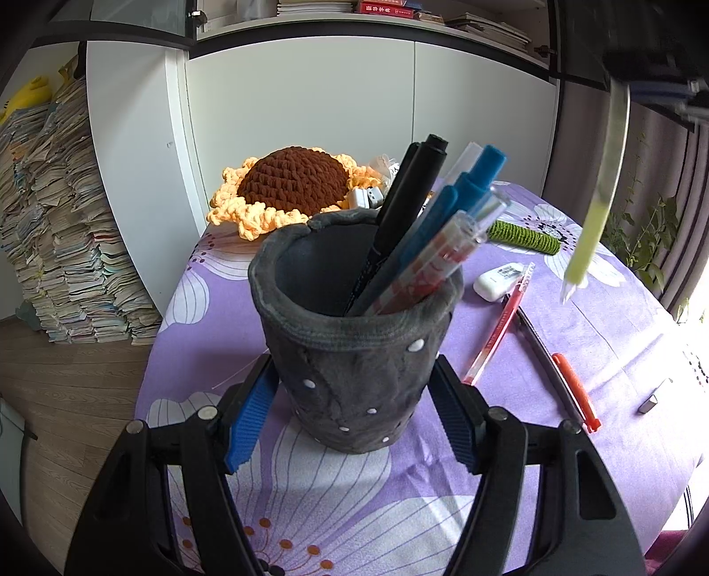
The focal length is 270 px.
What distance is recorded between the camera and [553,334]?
180 millimetres

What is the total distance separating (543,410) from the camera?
132 mm

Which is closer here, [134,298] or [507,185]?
[507,185]

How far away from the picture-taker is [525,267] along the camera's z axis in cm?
22.7

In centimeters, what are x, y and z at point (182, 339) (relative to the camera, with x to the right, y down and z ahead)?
(-13.6, 3.9, 17.9)

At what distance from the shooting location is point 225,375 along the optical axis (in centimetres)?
15.8

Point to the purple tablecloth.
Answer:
[621, 337]

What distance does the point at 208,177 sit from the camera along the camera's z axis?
53.8 cm

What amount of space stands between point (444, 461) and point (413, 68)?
0.705 m

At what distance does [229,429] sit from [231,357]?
4.47 inches

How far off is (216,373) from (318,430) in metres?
0.092

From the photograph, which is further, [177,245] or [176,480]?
[177,245]

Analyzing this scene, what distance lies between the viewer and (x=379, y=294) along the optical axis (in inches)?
3.43

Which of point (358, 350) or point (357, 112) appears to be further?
point (357, 112)

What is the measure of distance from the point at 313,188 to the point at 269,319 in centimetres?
22.1

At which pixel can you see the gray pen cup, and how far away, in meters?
(355,337), 0.064 meters

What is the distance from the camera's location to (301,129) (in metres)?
0.525

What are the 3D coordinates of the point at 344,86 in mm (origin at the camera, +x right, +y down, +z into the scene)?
(-25, -449, 478)

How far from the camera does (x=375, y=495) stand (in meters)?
0.105
